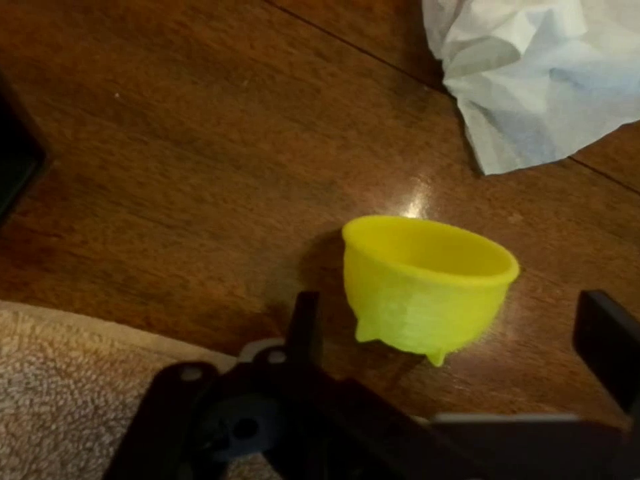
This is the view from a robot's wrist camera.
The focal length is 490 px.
> Between the white paper at [569, 87] and the spot at pixel [184, 104], what's closest to the camera?
spot at pixel [184, 104]
> distance camera the spot at pixel [215, 272]
(in centimeters)
18.0
> How much distance separates the camera from the spot at pixel [96, 361]? (in centimeters)
16.2
